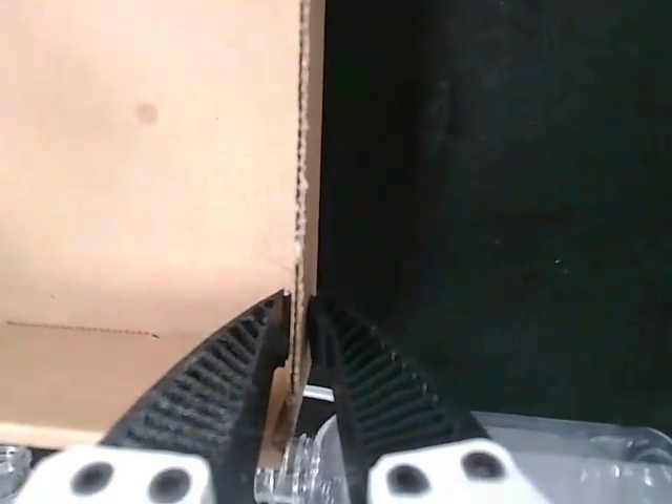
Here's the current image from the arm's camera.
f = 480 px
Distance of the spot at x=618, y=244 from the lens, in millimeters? 138 mm.
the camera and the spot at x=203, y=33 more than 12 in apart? No.
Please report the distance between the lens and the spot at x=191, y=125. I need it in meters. 0.14 m.
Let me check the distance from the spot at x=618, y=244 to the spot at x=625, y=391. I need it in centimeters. 5 cm.
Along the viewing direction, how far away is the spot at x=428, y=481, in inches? 3 in.
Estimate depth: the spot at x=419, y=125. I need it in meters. 0.14 m.
